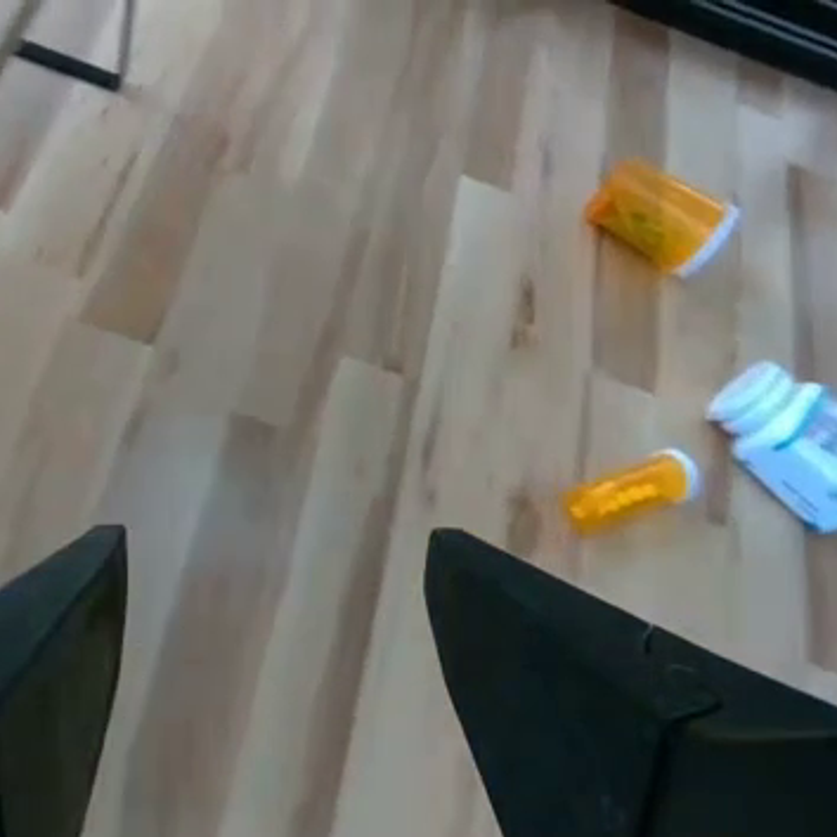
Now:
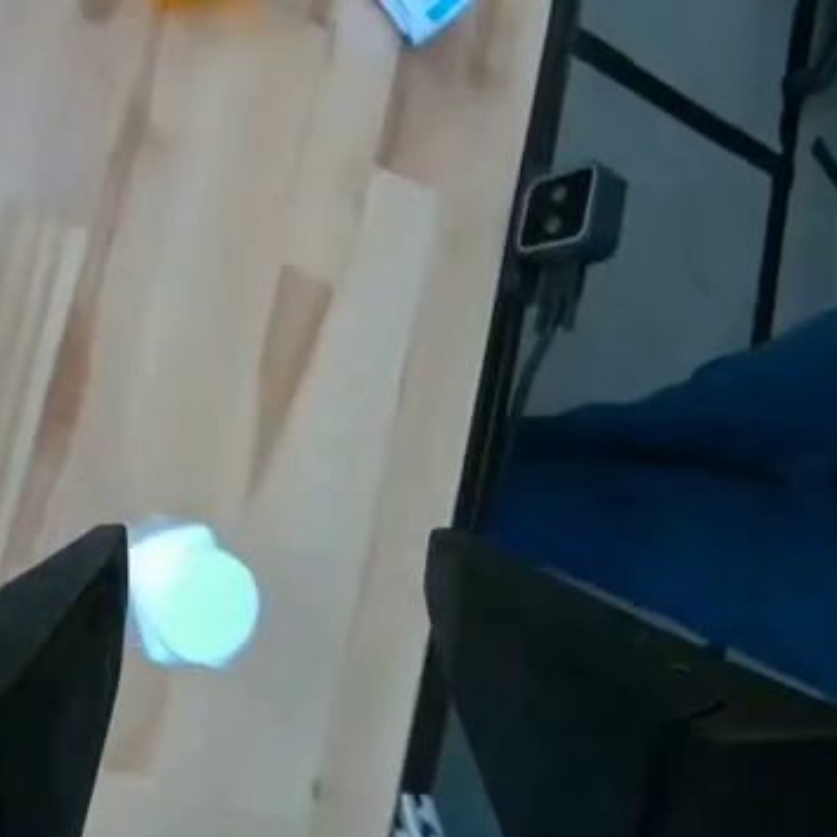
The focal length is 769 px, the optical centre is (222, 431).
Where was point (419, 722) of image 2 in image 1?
out of view
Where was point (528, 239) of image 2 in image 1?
out of view
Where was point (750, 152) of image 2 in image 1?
out of view
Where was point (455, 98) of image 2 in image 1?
out of view
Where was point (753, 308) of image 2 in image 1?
out of view
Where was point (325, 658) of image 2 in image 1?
out of view
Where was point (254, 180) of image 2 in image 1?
hidden
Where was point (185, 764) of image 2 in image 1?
out of view
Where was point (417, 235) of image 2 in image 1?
out of view
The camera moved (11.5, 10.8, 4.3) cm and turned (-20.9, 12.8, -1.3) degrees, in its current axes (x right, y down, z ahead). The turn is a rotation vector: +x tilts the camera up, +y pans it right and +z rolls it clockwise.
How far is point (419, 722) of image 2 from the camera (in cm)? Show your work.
Same point in image 1: out of view, so can't triangulate
Depth by eye ≈ 41.2 cm
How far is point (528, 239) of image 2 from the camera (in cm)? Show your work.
Same point in image 1: out of view, so can't triangulate
Depth by eye ≈ 41.7 cm
